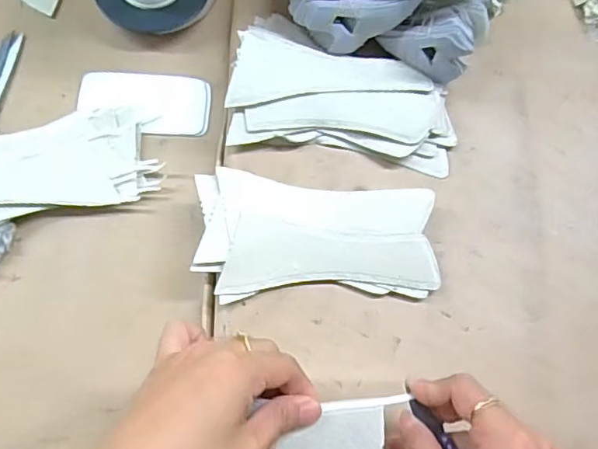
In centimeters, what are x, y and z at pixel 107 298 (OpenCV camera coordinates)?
(-14.7, 5.7, 41.9)

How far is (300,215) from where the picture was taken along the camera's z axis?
0.399 meters

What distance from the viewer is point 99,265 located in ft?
1.392

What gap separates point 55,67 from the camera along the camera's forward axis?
1.528 ft

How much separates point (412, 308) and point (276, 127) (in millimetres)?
168

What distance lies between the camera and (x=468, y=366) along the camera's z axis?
15.40 inches

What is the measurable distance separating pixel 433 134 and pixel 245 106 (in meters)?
0.147

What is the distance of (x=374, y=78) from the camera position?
1.392ft

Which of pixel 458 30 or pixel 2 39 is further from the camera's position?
pixel 2 39

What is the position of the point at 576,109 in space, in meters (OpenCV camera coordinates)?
(0.230, -0.095, 0.454)

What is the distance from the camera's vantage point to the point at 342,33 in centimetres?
41.7

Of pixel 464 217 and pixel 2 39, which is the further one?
pixel 2 39

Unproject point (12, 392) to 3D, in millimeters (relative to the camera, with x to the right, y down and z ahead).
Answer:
(-206, 121, 394)

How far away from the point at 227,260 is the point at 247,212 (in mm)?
38

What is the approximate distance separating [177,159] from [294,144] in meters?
0.101

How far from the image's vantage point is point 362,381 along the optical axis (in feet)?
1.258

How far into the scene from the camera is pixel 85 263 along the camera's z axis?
423mm

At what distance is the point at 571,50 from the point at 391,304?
275 mm

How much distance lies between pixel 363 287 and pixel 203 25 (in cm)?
26.9

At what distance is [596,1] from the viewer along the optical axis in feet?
1.531

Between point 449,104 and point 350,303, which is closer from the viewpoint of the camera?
point 350,303
